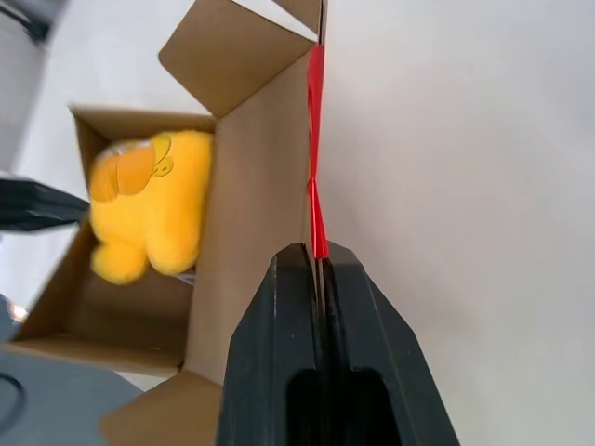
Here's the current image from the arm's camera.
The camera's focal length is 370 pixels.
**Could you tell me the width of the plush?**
roughly 6.7 cm

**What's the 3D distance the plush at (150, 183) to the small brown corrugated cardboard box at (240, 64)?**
roughly 8.2 cm

